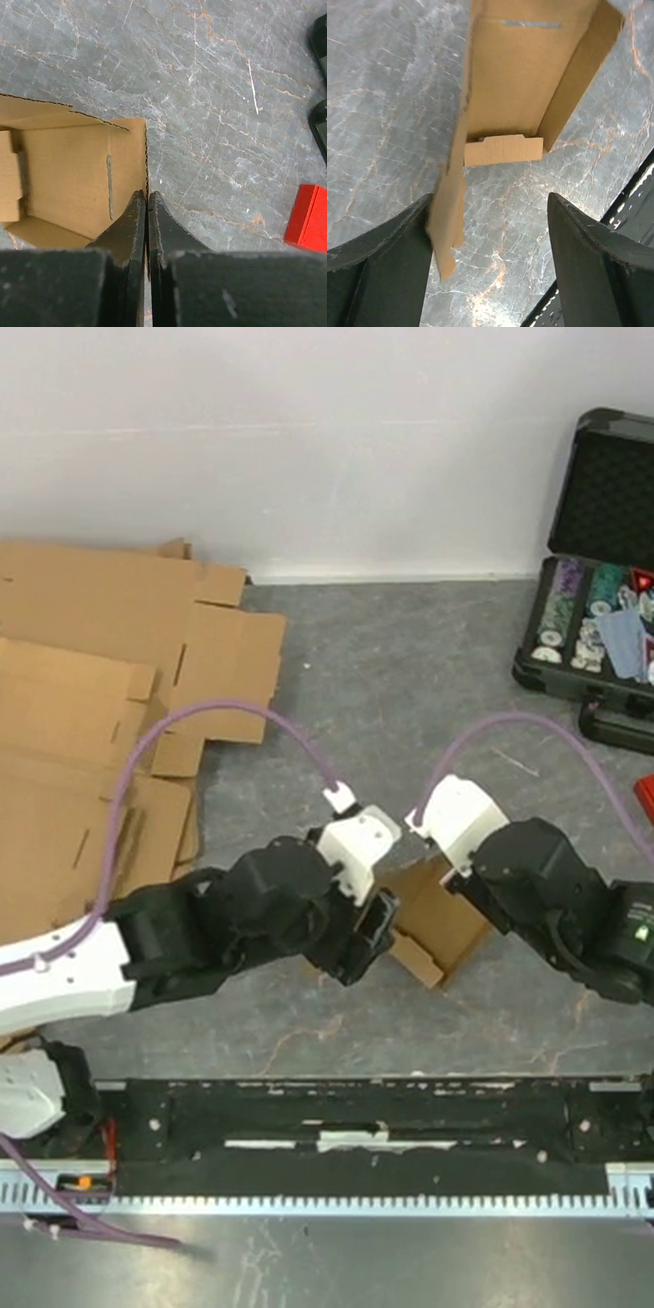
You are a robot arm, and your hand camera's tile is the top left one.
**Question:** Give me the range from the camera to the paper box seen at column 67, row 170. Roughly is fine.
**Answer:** 0.20 meters

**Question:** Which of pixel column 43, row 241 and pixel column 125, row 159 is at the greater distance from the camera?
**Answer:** pixel column 43, row 241

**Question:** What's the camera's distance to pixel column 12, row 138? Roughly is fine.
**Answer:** 0.23 meters

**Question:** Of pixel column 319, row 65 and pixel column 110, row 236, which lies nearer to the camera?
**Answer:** pixel column 110, row 236

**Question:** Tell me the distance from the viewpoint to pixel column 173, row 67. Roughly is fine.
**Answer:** 0.33 meters

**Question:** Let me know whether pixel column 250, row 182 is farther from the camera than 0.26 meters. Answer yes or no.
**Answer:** yes

